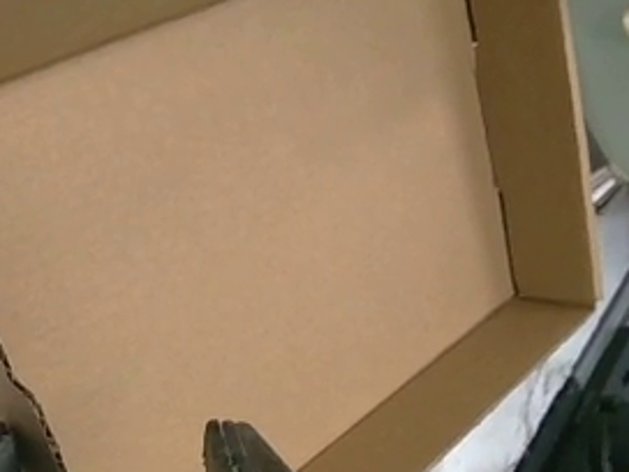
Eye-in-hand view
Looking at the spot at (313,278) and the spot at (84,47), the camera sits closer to the spot at (84,47).
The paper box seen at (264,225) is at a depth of 24cm.
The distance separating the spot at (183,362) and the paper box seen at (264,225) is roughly 4cm.
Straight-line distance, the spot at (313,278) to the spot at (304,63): 6cm.
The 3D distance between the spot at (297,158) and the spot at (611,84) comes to 30cm.
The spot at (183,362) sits 22cm from the camera.
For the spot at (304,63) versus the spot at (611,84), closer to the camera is the spot at (304,63).
